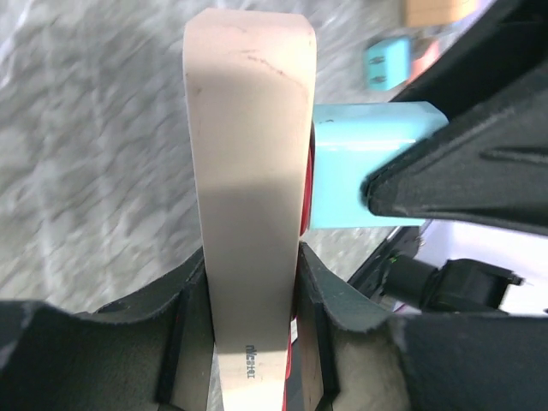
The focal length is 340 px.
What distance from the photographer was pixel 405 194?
0.101 meters

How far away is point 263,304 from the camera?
11.3cm

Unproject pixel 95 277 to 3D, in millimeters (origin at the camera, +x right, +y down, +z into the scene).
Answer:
(-100, 40, 188)

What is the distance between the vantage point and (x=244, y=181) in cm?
8.6

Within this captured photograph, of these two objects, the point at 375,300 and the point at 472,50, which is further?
the point at 375,300

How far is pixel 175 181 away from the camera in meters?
0.210

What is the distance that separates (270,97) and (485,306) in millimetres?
374

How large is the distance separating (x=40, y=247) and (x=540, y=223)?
208 millimetres

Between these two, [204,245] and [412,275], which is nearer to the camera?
[204,245]

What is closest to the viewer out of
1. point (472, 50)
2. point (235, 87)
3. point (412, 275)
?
point (235, 87)

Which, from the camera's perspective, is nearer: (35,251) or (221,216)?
(221,216)

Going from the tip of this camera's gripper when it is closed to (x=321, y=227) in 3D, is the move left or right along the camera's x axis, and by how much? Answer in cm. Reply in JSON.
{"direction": "right", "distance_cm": 2.3}

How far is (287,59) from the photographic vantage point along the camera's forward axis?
2.73 inches

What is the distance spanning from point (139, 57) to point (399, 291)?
1.282ft

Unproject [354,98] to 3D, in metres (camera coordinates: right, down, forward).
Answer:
(0.080, -0.107, 0.325)

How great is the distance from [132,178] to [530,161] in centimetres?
18.0

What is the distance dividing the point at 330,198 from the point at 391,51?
259 mm

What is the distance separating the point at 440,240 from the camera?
2.067ft

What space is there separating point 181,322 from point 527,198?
10.6 centimetres

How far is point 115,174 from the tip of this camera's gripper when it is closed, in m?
0.094

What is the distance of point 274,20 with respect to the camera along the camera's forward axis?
0.074 metres

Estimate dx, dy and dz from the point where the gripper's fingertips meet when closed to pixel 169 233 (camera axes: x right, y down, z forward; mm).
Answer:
(-60, -1, 66)

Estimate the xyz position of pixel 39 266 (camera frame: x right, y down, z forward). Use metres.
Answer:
(-0.117, 0.030, 0.166)

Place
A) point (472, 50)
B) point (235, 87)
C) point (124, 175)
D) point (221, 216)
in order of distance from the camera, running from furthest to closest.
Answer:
1. point (124, 175)
2. point (472, 50)
3. point (221, 216)
4. point (235, 87)

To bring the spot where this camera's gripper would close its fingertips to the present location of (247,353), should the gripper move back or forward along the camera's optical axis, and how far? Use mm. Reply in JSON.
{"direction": "back", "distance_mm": 21}

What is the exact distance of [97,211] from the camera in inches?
7.09

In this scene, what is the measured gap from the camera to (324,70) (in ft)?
0.931
